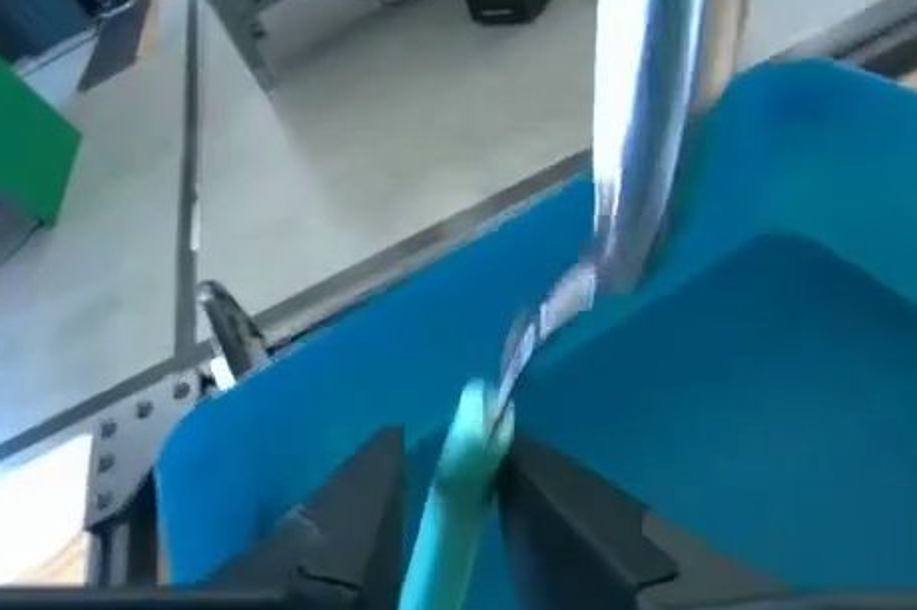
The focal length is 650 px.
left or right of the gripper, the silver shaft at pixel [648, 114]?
Right

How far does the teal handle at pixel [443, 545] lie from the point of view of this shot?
Roughly 103 millimetres

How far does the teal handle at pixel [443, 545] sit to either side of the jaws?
Left: 2 millimetres

